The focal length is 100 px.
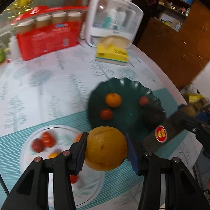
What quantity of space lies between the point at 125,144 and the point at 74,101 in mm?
200

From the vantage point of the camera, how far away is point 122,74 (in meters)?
0.363

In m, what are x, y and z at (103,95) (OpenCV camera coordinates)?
(-0.004, -0.026, 0.273)

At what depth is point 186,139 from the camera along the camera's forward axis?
27.1 centimetres

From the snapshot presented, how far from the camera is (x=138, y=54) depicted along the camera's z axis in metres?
0.519

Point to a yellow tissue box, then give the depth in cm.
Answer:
(112, 53), 34.9 cm

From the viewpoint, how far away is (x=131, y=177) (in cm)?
18.4

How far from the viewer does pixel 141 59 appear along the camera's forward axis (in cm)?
48.0

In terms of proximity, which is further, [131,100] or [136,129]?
[131,100]

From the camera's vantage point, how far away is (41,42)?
28.2 cm

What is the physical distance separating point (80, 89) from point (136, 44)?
2224 mm

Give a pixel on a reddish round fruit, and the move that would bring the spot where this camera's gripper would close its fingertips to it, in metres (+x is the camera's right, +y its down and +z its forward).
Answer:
(144, 101), offset (0.112, -0.052, 0.146)

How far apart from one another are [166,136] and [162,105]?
0.818 feet

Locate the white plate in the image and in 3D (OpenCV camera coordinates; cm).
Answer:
(26,156), at (-18.2, 11.6, 15.3)

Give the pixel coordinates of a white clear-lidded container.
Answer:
(114, 23)

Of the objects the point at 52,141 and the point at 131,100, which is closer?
the point at 52,141

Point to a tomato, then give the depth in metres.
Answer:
(105,114), 0.227 metres

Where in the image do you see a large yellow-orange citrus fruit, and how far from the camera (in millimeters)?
[105, 148], 85 millimeters

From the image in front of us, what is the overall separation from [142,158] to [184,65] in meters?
1.767

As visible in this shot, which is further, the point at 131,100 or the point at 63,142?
the point at 131,100

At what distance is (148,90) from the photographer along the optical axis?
0.310 m

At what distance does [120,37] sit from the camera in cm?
32.0

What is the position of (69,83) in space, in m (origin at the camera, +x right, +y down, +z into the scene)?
(-0.108, -0.068, 0.288)
